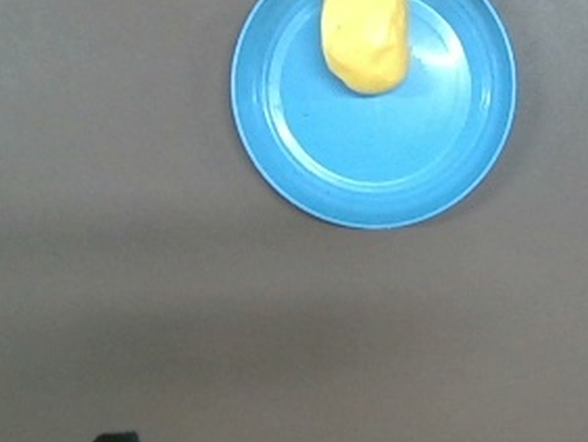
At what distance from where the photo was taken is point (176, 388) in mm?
633

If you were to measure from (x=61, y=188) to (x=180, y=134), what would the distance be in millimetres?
96

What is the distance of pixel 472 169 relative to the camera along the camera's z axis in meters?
0.56

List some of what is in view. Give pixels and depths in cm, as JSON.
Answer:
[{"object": "plate", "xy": [430, 136], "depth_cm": 56.8}]

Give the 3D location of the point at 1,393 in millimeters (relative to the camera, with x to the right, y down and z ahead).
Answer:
(-213, 126, 656)

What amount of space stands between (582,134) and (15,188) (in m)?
0.41

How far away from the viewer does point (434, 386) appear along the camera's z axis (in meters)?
0.60

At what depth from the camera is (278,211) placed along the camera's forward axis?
0.60 meters

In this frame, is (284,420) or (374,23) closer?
(374,23)

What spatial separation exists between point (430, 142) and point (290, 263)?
0.14 metres

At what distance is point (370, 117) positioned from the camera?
22.58 inches

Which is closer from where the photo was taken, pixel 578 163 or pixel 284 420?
pixel 578 163

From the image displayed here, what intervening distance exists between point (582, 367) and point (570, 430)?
4.9 cm

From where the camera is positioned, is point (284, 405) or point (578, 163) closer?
point (578, 163)

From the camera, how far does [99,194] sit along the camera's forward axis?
2.035ft

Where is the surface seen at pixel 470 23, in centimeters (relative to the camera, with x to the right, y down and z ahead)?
(12.4, -13.9, 55.2)

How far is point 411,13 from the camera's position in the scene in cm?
55.8

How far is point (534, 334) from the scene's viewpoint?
1.915 feet
